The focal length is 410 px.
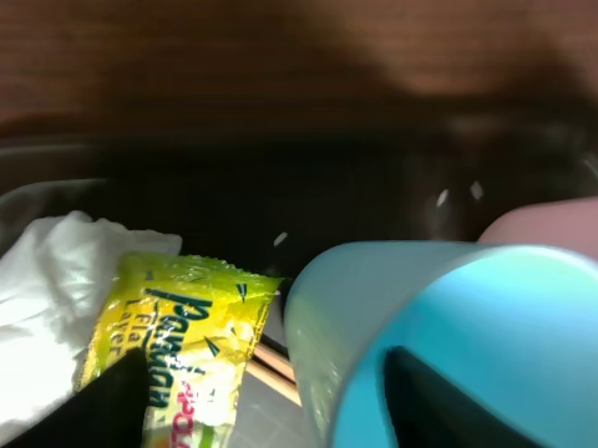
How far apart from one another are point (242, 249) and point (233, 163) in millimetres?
32

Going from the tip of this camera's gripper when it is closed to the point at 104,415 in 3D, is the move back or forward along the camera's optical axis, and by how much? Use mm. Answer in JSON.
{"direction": "back", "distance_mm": 30}

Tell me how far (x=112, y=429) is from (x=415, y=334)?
12.7 cm

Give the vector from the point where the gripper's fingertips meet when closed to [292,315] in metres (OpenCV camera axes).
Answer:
(0.006, -0.002, 0.046)

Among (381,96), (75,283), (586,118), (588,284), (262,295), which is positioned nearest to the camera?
(588,284)

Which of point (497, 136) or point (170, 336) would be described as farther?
point (497, 136)

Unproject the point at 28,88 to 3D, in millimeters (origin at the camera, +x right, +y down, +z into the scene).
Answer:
(-93, -46, 131)

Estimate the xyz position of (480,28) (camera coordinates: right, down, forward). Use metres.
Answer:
(0.075, -0.082, 0.174)

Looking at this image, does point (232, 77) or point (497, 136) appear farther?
point (497, 136)

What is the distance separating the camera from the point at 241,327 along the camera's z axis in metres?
0.136

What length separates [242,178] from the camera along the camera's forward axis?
15.0 centimetres

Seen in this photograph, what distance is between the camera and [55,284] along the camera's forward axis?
11.4 cm

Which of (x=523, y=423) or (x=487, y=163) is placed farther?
(x=487, y=163)

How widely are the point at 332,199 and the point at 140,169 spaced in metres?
0.073

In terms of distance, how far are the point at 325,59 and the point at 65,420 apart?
144 mm

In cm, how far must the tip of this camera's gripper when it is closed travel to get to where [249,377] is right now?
6.5

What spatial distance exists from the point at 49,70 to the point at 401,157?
0.134 meters

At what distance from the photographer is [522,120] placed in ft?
0.591

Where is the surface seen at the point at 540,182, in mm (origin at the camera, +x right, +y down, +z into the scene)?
(104, -18, 183)

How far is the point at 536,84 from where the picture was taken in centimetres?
18.2

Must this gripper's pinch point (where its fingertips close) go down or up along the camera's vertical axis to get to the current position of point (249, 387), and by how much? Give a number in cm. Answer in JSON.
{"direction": "down", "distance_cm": 2.9}

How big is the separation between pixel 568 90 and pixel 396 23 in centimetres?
8.6

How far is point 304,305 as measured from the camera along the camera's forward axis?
13.1 cm

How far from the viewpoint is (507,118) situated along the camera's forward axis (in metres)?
0.178

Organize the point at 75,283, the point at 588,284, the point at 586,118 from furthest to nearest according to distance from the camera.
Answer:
1. the point at 586,118
2. the point at 75,283
3. the point at 588,284

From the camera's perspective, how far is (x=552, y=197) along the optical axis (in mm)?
185

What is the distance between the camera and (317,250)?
0.524 ft
